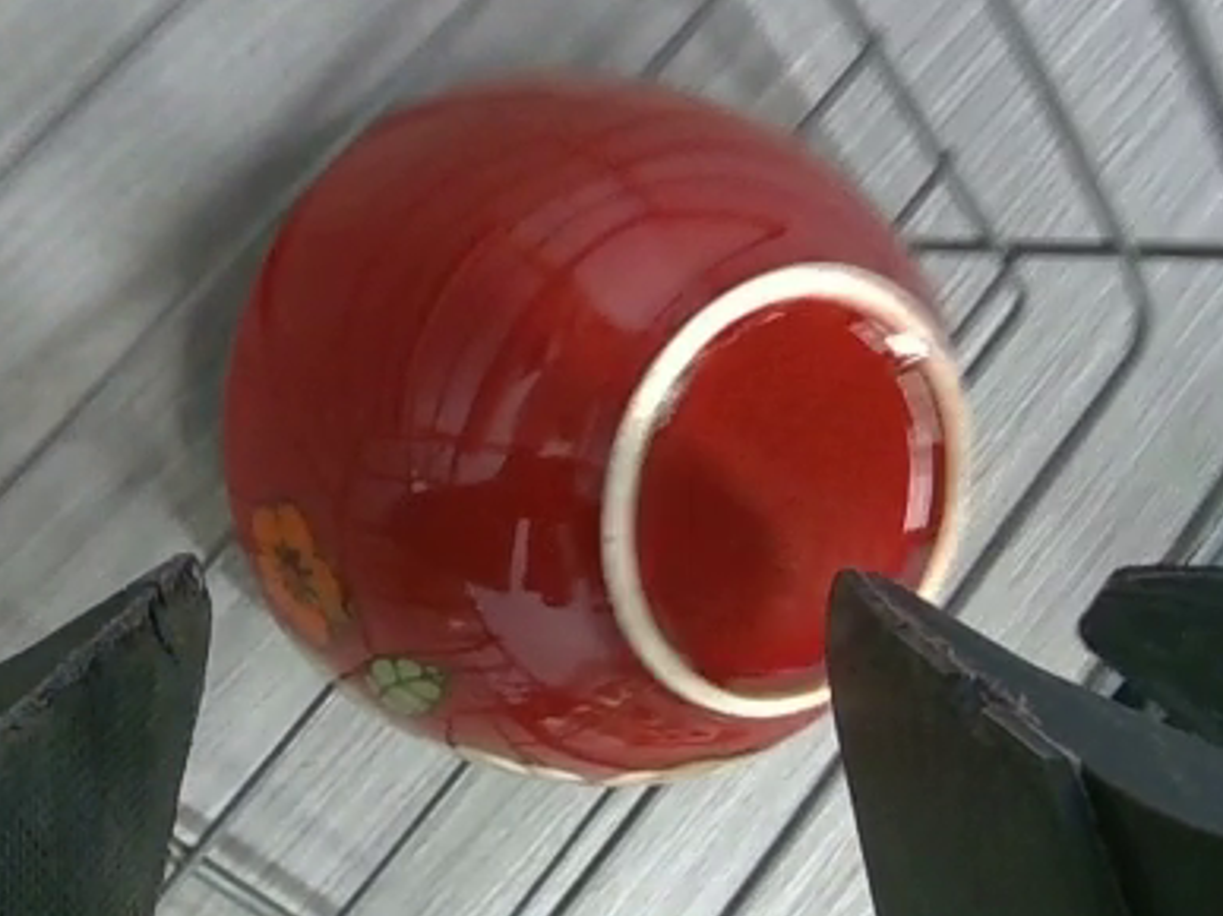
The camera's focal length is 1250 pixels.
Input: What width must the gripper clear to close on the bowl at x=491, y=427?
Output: 0.105 metres.
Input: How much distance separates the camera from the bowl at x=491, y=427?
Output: 0.148 metres.
